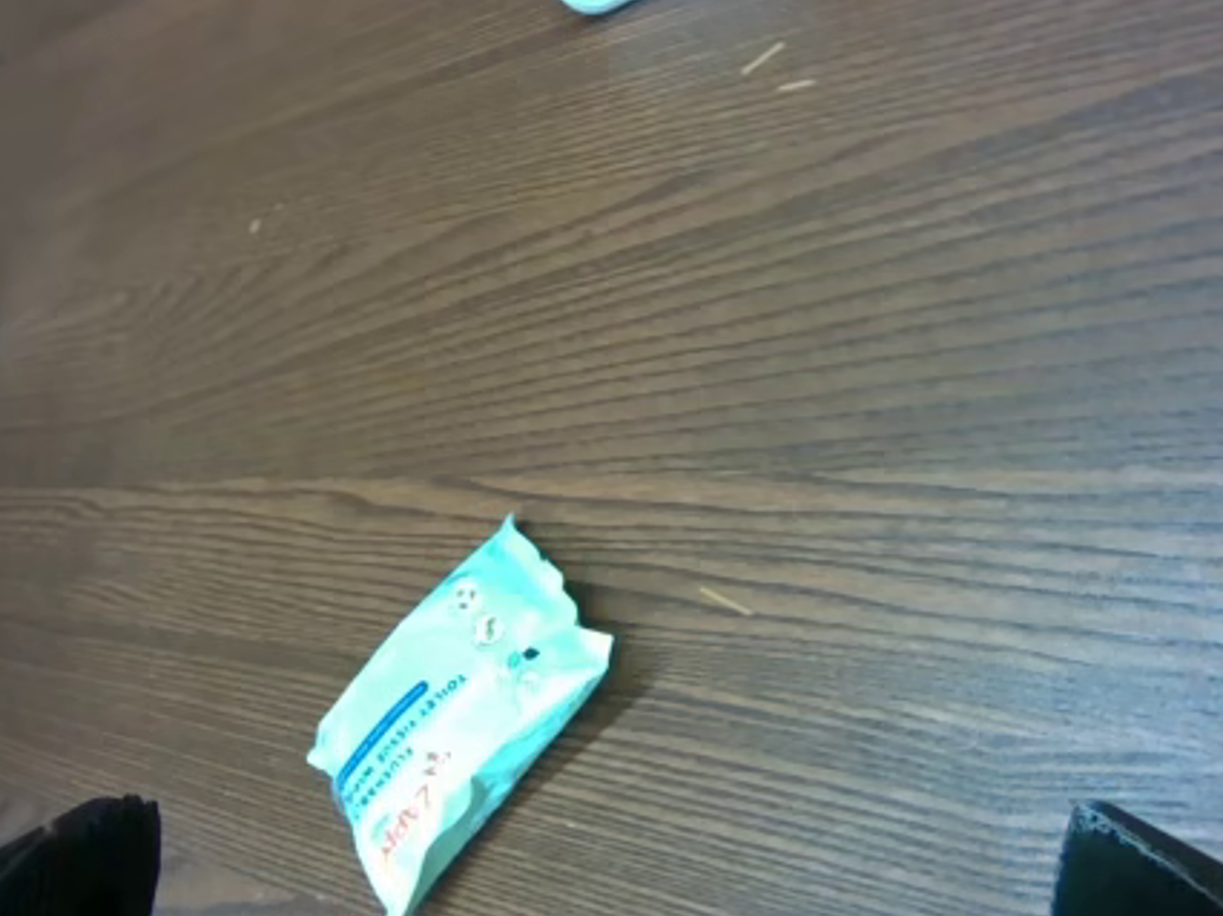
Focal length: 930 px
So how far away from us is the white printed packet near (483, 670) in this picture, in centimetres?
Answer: 30.0
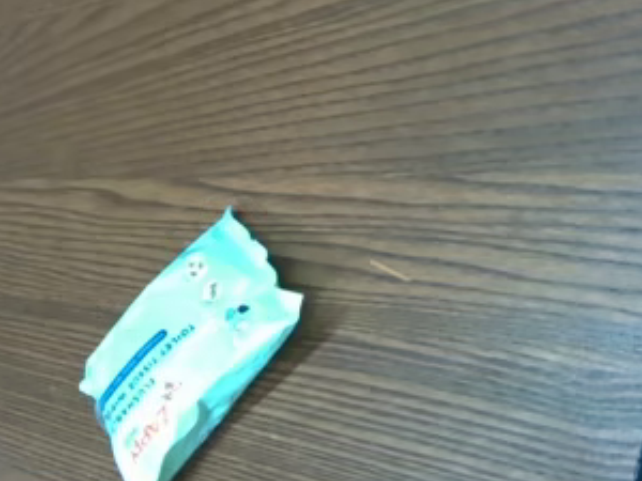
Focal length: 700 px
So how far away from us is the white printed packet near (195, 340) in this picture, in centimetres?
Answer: 30.0
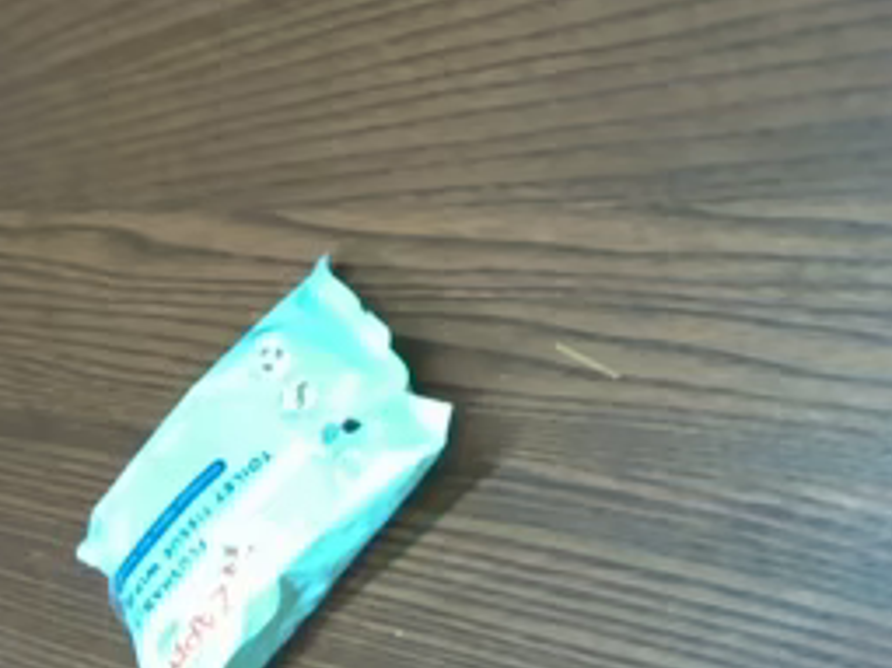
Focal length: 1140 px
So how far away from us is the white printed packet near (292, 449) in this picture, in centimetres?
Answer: 29.9
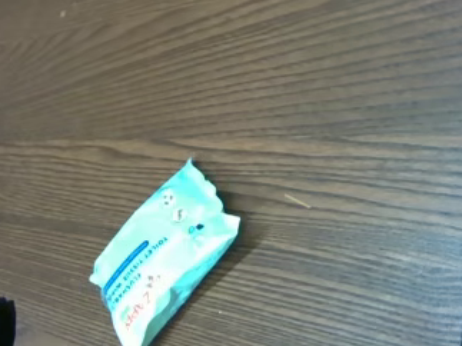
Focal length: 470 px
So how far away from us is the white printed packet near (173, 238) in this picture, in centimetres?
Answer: 30.0
